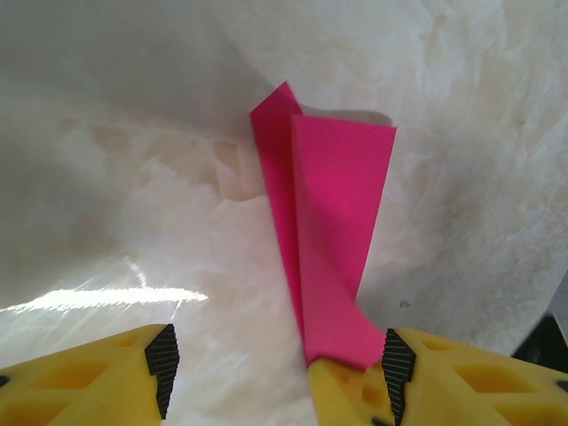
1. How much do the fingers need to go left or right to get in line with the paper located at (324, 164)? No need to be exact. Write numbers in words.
Two centimetres right.
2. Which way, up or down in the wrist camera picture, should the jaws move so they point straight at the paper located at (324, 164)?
Up.
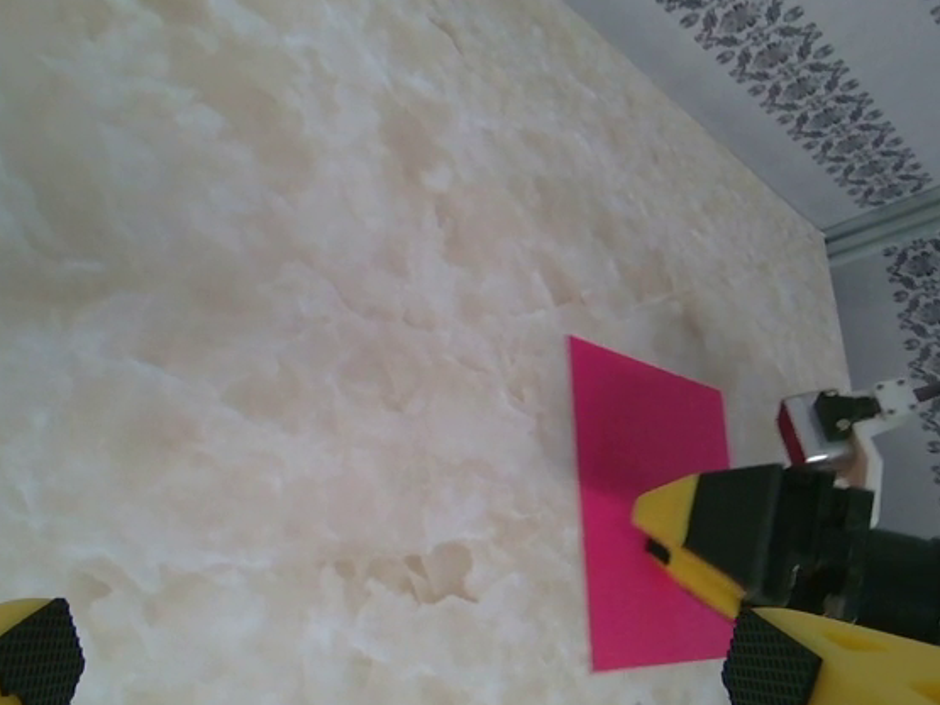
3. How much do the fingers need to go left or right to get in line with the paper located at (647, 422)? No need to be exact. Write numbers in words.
Sixteen centimetres right.
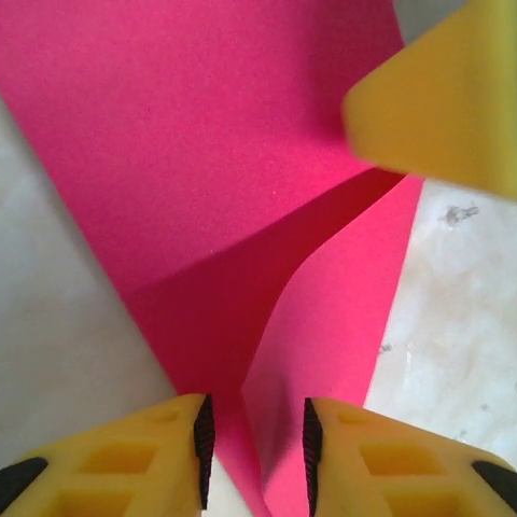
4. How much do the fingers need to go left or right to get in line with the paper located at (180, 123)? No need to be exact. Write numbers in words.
Two centimetres left.
